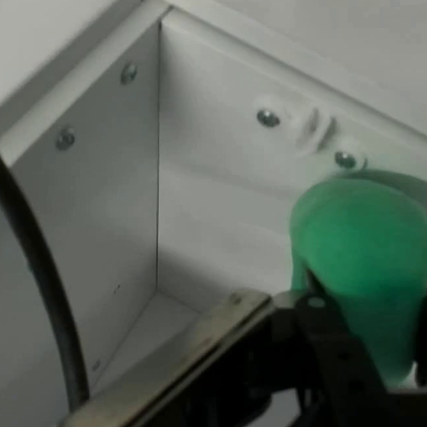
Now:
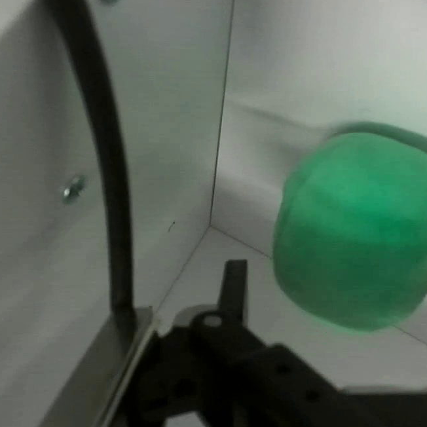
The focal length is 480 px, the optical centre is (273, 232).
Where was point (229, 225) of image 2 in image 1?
[172, 290]
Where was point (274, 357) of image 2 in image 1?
on the gripper
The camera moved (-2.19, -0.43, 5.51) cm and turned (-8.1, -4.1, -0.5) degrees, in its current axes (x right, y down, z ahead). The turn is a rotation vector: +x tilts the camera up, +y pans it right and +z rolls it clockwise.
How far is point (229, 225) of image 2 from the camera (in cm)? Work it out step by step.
Same point in image 1: (172, 290)
Lens distortion: small
With the camera's turn undone = (172, 290) rotated by (8.1, 4.1, 0.5) degrees = (208, 221)
Disparity in x = 208 - 229 = -21 px
Pixels from centre = 208 - 273 = -65 px
Depth = (focal length * move right - pixels from centre * move ahead) / disparity = (480 * (-2.19) - (-65) * 5.51) / (-21) = (-1051.2 - (-358.15)) / (-21) = -693.05 / (-21) = 33.0 cm
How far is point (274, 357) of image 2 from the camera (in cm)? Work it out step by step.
Same point in image 1: it moves with the camera, so can't triangulate
Estimated depth ≈ 9.5 cm
